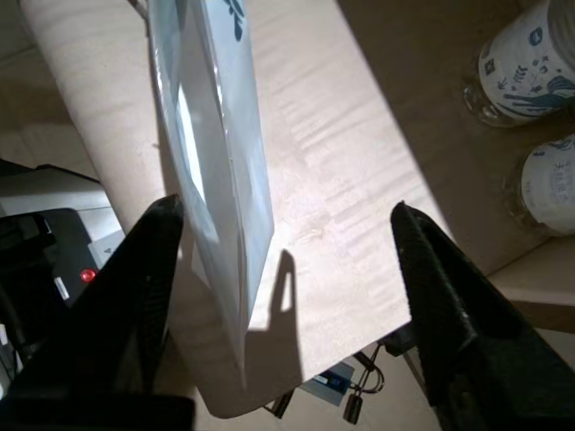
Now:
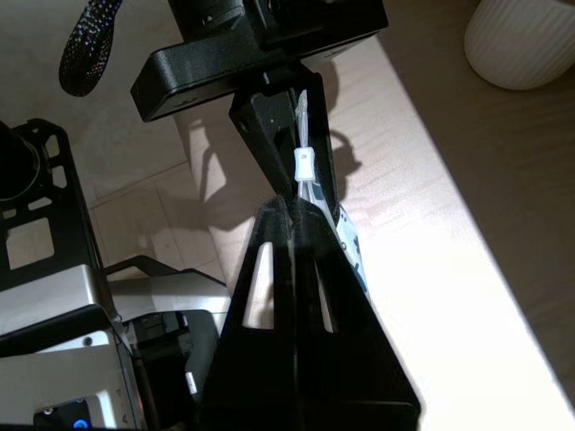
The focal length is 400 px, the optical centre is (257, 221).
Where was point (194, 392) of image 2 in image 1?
[66, 298]
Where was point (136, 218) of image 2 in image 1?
out of view
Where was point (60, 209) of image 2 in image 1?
out of view
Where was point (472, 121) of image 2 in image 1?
out of view
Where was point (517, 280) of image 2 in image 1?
[386, 77]
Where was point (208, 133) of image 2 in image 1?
out of view
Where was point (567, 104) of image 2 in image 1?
out of view
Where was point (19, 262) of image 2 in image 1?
out of view
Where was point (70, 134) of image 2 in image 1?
out of view
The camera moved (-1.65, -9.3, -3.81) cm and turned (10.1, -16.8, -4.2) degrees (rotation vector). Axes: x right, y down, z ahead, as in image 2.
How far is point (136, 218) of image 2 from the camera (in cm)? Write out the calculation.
In image 1: out of view, so can't triangulate
Depth by eye ~ 121.6 cm
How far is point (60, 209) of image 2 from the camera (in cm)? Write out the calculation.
In image 1: out of view, so can't triangulate
Depth by eye ~ 52.2 cm
